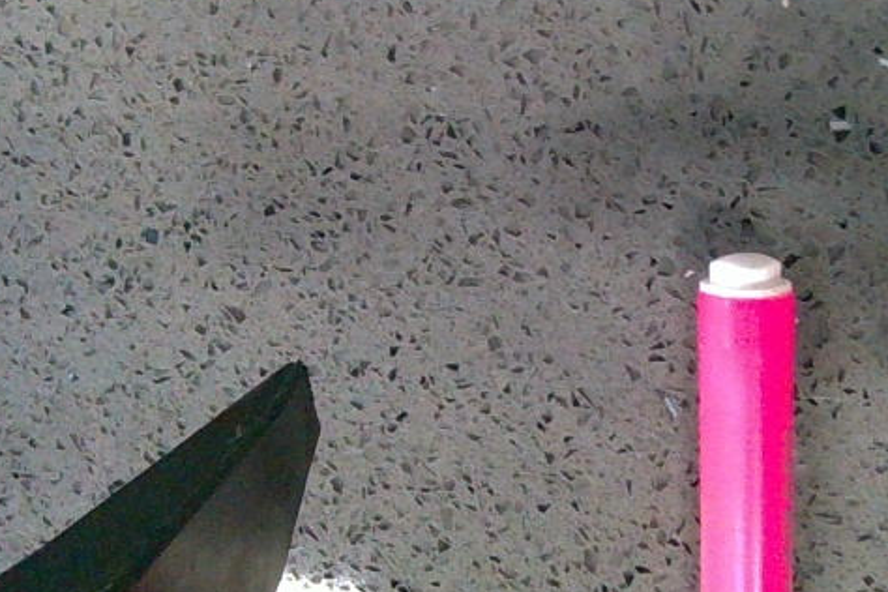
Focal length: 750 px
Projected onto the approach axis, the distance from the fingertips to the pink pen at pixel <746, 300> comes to 2.0 centimetres.
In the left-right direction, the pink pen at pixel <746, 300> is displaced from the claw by 2.4 centimetres right.
